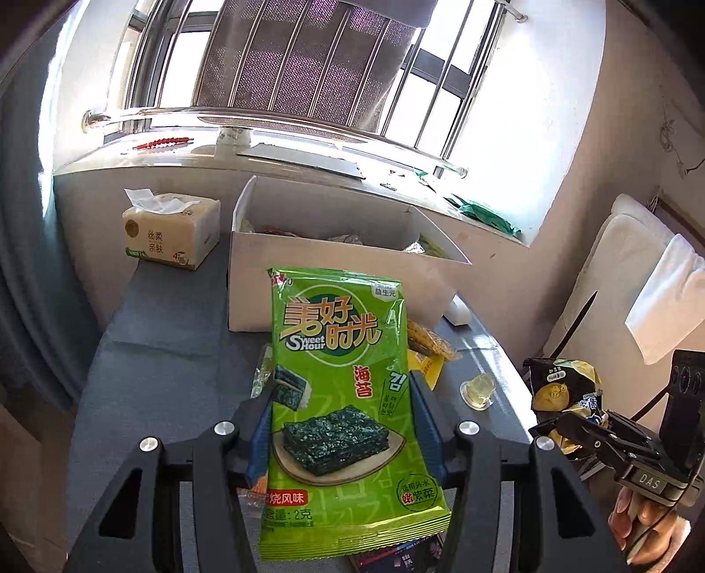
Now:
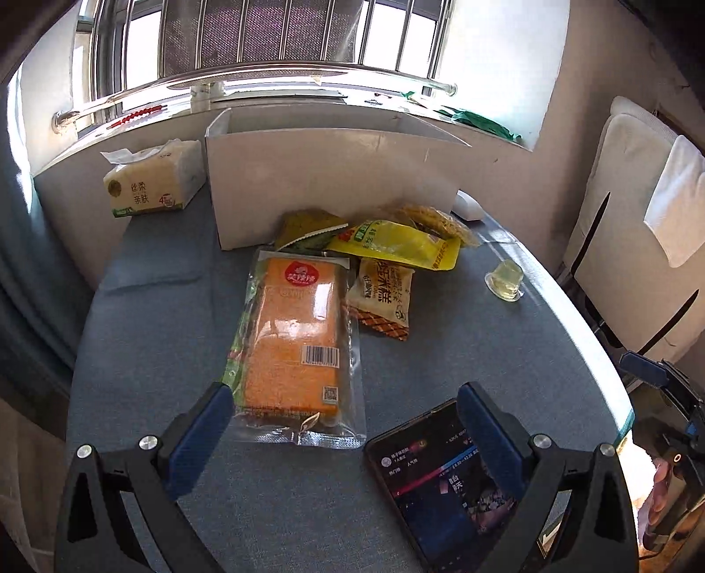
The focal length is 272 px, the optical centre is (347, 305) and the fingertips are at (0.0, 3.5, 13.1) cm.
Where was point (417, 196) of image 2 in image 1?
[414, 308]
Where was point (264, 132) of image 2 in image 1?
[291, 241]
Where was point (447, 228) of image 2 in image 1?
[434, 348]
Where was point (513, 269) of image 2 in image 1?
[487, 382]
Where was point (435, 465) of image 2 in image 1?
[392, 546]
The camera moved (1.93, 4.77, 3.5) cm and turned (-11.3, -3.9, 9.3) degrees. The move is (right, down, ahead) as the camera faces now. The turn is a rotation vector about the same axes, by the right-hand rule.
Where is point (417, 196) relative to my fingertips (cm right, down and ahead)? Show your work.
Same point in image 1: (414, 308)
Lens distortion: too large to triangulate
Depth ≈ 28.8 cm
Right of the camera ≈ 8.0 cm
Down from the camera ≈ -12.5 cm
Offset = (right, down, depth) − fingertips = (8.0, -12.5, 28.8) − (0.0, 3.5, 13.1) = (8.0, -16.0, 15.7) cm
Between the fingers? no
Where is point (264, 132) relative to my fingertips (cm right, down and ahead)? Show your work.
Same point in image 1: (291, 241)
Lens distortion: too large to triangulate
Depth ≈ 18.1 cm
Right of the camera ≈ -6.8 cm
Down from the camera ≈ -14.2 cm
Offset = (right, down, depth) − fingertips = (-6.8, -14.2, 18.1) − (0.0, 3.5, 13.1) = (-6.8, -17.7, 5.0) cm
Between the fingers? no
